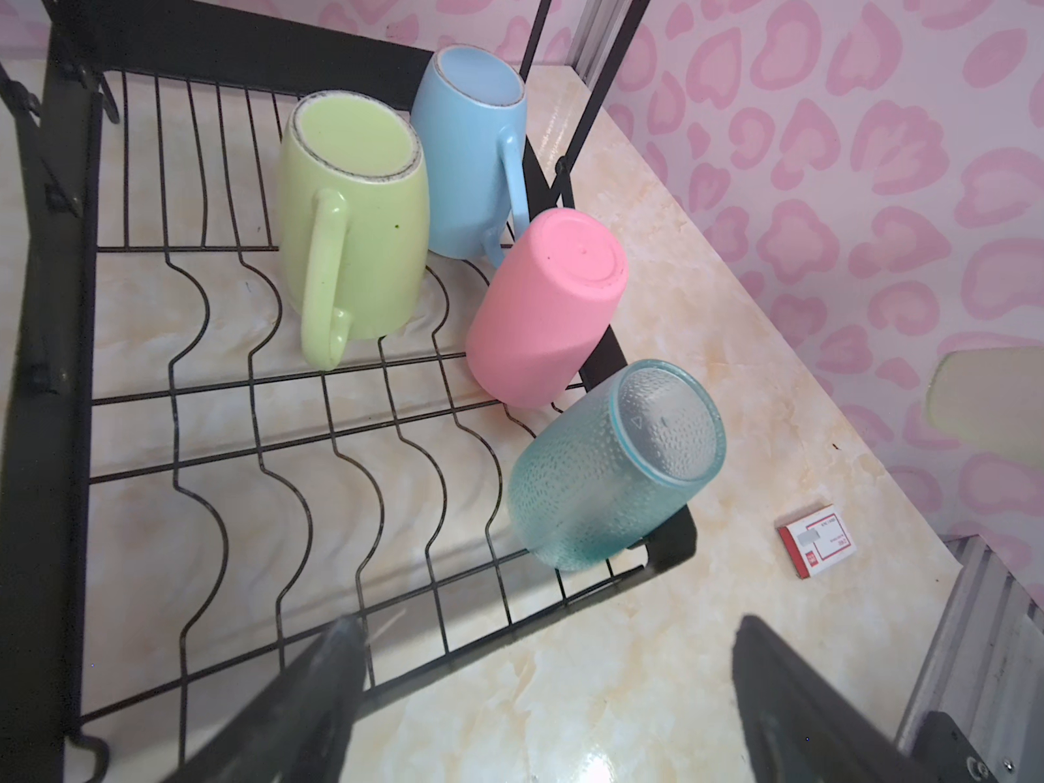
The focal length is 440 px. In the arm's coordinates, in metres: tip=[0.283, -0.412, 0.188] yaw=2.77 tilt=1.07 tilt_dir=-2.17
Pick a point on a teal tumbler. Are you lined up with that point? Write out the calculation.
Teal tumbler: at (612, 467)
Going straight down, the gripper lands at: (427, 662)
Gap right in the picture ≈ 0.050 m
Gap up in the picture ≈ 0.064 m
Picture right, in the arm's axes = (cos(yaw), sin(yaw)) = (cos(2.77), sin(2.77)) = (-0.932, 0.363)
Picture up, in the arm's axes = (-sin(yaw), cos(yaw)) = (-0.363, -0.932)
Move = gap right * picture right + gap up * picture up = 0.050 * (-0.932, 0.363) + 0.064 * (-0.363, -0.932) = (-0.070, -0.041) m
Target = tip + move = (0.283, -0.412) + (-0.070, -0.041) = (0.213, -0.453) m
Distance to move = sqrt((-0.070)^2 + (-0.041)^2) = 0.081 m
Lined up (within 0.02 m)? 0.081 >= 0.02, so no
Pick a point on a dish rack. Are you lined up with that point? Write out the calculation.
Dish rack: at (36, 338)
Going straight down, the gripper lands at: (427, 662)
Gap right in the picture ≈ -0.178 m
Gap up in the picture ≈ 0.100 m
Picture right, in the arm's axes = (cos(yaw), sin(yaw)) = (cos(2.77), sin(2.77)) = (-0.932, 0.363)
Picture up, in the arm's axes = (-sin(yaw), cos(yaw)) = (-0.363, -0.932)
Move = gap right * picture right + gap up * picture up = -0.178 * (-0.932, 0.363) + 0.100 * (-0.363, -0.932) = (0.130, -0.158) m
Target = tip + move = (0.283, -0.412) + (0.130, -0.158) = (0.413, -0.570) m
Distance to move = sqrt(0.130^2 + (-0.158)^2) = 0.205 m
Lined up (within 0.02 m)? 0.205 >= 0.02, so no
